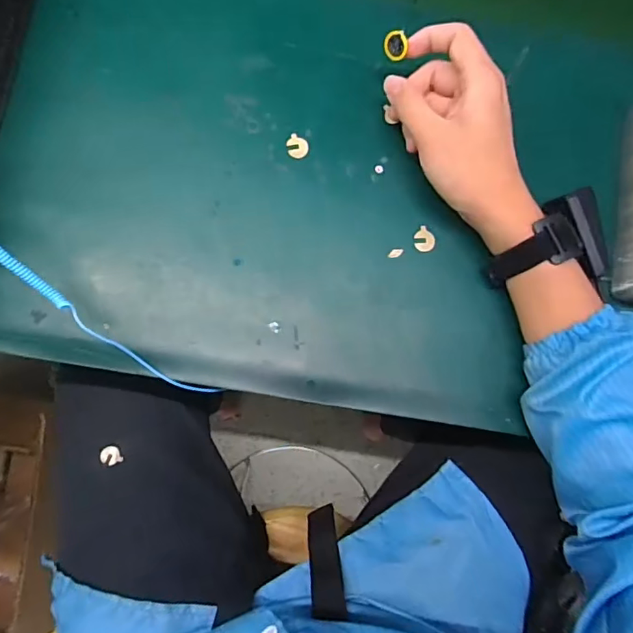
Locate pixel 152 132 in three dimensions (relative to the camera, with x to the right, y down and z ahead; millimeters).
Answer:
(-134, -150, 425)

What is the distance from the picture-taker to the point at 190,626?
0.488 m

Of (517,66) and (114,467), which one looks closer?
(517,66)

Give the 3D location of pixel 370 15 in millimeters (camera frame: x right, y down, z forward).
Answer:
(48, -269, 463)

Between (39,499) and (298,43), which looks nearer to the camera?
(298,43)

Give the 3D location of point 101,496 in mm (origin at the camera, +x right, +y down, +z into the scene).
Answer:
(-212, 176, 509)

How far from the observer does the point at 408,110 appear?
0.389 m

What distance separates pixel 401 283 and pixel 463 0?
10.82 inches

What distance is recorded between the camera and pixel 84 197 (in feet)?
1.371

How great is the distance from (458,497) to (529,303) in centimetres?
26.1

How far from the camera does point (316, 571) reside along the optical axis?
1.695ft

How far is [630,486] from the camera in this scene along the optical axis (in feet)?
1.182

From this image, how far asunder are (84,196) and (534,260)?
354mm

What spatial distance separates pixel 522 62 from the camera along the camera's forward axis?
464mm

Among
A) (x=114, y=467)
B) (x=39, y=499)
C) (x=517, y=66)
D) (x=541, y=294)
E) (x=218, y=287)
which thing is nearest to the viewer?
(x=541, y=294)

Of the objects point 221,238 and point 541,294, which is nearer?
point 541,294

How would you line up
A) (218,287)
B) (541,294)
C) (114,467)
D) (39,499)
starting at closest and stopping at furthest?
(541,294), (218,287), (114,467), (39,499)

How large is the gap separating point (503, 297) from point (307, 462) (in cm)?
80.8

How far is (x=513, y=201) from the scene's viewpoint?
14.79 inches

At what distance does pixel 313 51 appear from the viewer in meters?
0.451

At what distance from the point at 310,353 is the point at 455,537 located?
0.874ft

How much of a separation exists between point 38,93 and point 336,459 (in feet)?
2.984

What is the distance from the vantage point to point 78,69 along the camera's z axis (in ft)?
1.381
